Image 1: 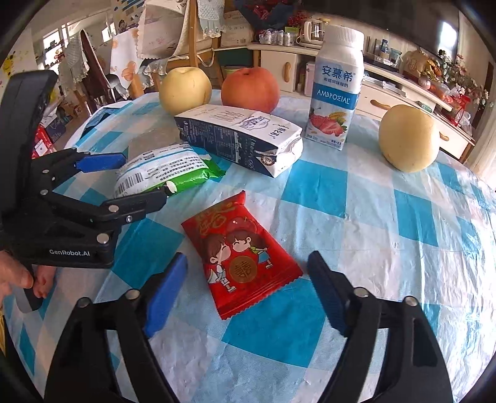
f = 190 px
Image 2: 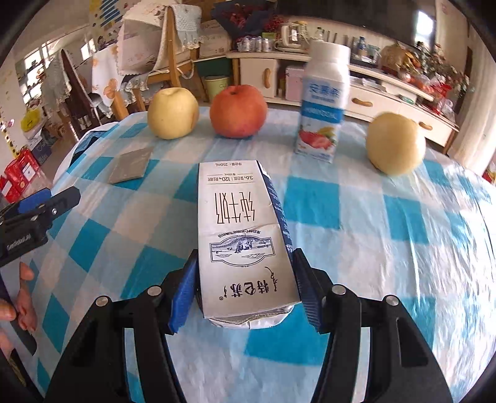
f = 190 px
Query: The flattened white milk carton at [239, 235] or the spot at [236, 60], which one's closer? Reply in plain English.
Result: Looking at the spot at [236, 60] and the flattened white milk carton at [239, 235], what sits nearer the lens is the flattened white milk carton at [239, 235].
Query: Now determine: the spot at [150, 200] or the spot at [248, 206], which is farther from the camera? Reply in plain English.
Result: Looking at the spot at [150, 200] and the spot at [248, 206], the one further back is the spot at [150, 200].
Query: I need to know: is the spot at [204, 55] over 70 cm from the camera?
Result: yes
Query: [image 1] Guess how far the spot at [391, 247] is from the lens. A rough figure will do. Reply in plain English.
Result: The spot at [391, 247] lies at roughly 12 cm from the camera.
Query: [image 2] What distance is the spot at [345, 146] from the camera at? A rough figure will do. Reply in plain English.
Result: The camera is separated from the spot at [345, 146] by 23 cm.
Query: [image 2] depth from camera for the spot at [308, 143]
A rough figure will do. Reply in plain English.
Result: Relative to the camera, the spot at [308, 143] sits at a depth of 20 cm.
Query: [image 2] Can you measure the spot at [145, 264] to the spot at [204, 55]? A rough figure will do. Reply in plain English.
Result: The spot at [145, 264] and the spot at [204, 55] are 154 cm apart.
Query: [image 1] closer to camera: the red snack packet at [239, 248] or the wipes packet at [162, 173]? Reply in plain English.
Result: Of the two, the red snack packet at [239, 248] and the wipes packet at [162, 173], the one nearest the camera is the red snack packet.
